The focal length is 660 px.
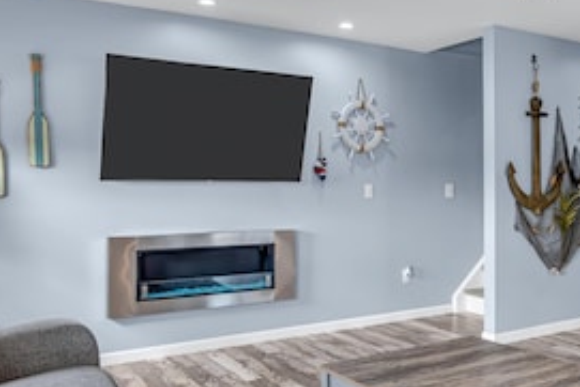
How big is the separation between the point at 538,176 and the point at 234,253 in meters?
2.40

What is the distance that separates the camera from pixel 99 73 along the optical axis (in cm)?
467

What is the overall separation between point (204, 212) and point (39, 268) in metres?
1.10

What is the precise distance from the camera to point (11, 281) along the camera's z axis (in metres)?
4.46

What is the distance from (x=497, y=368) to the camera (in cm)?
255

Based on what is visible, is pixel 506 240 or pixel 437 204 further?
pixel 437 204

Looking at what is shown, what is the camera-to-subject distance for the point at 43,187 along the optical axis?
4547mm

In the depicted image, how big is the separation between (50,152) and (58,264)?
0.71 meters

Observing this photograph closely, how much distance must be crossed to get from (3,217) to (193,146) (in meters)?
1.25

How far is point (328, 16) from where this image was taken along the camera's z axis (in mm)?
4683

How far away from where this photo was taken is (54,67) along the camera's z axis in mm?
4555

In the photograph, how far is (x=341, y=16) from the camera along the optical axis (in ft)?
15.3

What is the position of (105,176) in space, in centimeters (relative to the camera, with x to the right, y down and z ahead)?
(-118, -12, 470)

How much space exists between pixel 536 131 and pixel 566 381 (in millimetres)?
2983

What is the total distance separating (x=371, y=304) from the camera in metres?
5.59

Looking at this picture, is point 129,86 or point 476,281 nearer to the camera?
point 129,86

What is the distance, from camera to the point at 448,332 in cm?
525

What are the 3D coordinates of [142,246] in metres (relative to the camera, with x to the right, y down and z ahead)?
(-0.96, 0.36, 4.76)

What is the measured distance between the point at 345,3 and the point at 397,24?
651 mm

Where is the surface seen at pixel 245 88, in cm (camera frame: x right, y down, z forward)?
(-30, -78, 502)

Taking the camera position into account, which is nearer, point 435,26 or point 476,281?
point 435,26
